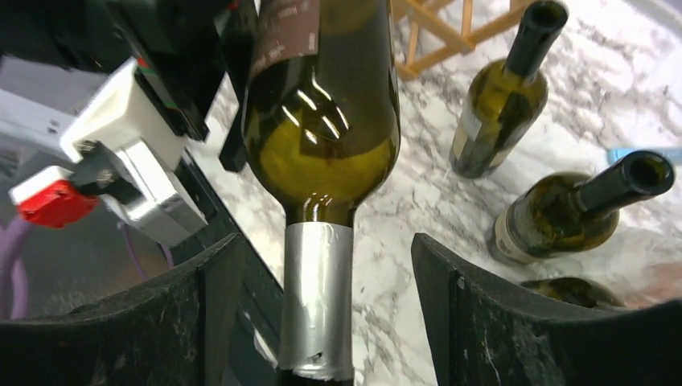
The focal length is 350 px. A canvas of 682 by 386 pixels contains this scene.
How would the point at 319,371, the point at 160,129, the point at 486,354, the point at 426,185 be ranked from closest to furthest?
the point at 486,354
the point at 319,371
the point at 160,129
the point at 426,185

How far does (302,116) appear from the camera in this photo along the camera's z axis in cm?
13.4

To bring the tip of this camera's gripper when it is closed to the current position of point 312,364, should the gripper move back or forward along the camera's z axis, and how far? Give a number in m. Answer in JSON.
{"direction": "back", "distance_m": 0.033}

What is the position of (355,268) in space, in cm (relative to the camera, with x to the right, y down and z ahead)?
(1.9, 10.7, 51.3)

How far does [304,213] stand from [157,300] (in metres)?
0.065

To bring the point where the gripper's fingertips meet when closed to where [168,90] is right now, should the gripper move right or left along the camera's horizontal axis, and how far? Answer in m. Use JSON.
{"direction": "left", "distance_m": 0.073}

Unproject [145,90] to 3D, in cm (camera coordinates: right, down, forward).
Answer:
(-9.0, -4.8, 15.8)

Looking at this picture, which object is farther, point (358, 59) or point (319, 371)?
point (358, 59)

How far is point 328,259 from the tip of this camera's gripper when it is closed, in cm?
2.1

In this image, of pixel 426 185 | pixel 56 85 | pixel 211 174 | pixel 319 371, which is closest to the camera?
pixel 319 371

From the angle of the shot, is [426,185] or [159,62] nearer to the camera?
[159,62]

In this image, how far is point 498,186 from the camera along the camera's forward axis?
0.508 metres

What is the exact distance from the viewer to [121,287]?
565 mm

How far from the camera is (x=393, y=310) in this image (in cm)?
48.9

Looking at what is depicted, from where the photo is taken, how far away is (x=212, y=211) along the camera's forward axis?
0.575m

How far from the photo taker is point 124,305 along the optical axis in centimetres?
7.3

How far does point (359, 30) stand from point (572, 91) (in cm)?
51.5

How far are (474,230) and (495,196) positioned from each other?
0.058 metres

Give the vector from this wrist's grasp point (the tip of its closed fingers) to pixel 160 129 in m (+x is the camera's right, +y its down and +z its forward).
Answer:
(-0.085, -0.052, 0.022)

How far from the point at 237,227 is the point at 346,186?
0.462m

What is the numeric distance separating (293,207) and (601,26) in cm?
65.0

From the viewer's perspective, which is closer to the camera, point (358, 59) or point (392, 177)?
point (358, 59)

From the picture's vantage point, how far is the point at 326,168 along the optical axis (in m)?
0.135

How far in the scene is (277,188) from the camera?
14.4cm

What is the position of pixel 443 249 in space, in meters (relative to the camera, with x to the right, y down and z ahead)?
(0.034, 0.018, 0.117)

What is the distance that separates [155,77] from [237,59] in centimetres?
7.2

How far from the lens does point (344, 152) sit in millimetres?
136
